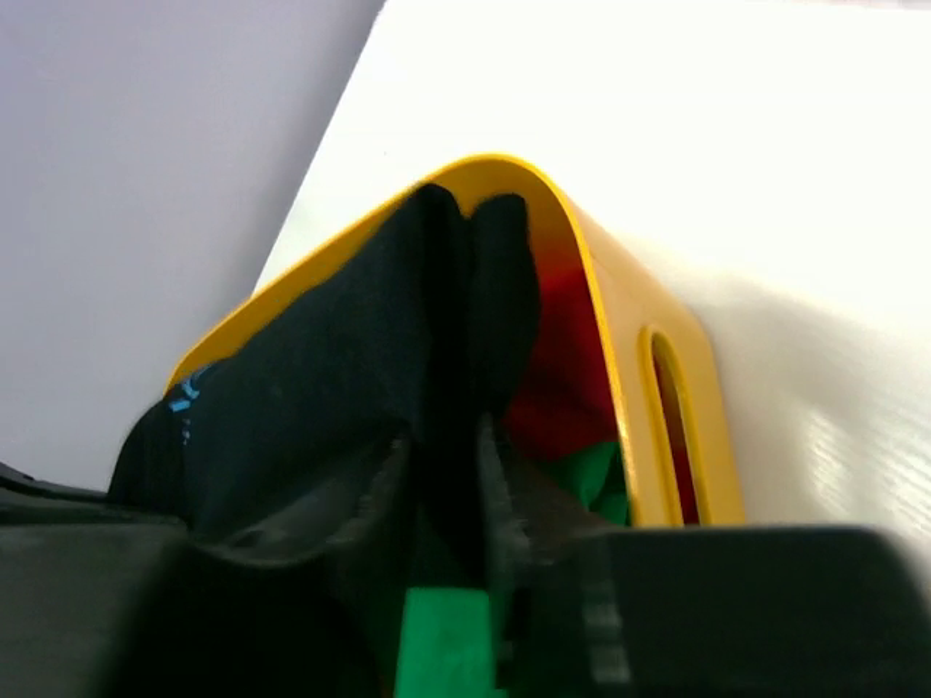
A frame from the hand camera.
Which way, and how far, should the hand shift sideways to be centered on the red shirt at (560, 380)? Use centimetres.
Right 4.0 cm.
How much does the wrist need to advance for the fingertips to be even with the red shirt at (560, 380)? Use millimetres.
49 mm.
